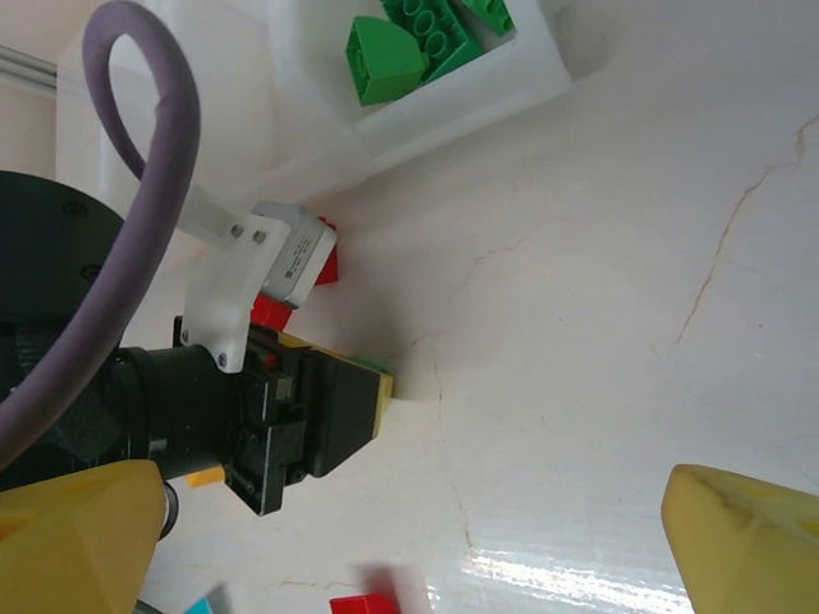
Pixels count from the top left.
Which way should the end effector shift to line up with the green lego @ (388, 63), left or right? Left, I think.
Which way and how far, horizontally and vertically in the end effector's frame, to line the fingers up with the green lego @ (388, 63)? Move the gripper 0.013 m left and 0.069 m up.
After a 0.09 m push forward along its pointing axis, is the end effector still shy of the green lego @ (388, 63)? yes
